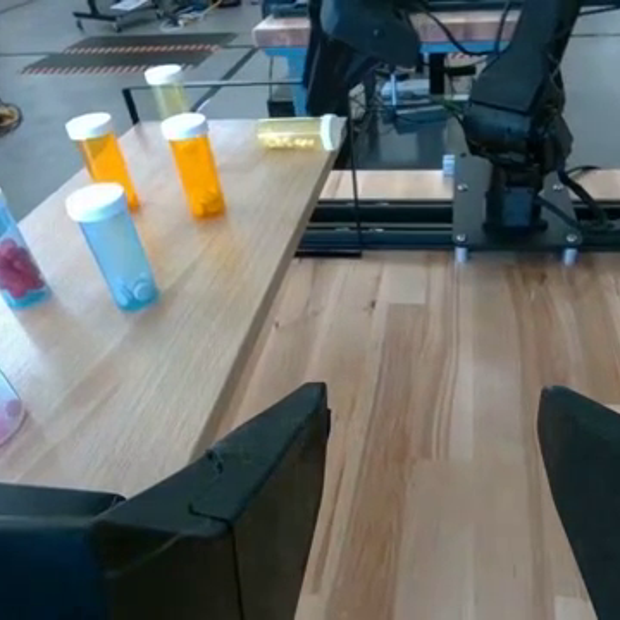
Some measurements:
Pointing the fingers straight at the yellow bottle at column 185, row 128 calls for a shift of 13.4 centimeters left and 4.7 centimeters up.
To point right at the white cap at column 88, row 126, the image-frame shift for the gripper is up.
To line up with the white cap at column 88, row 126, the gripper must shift left.
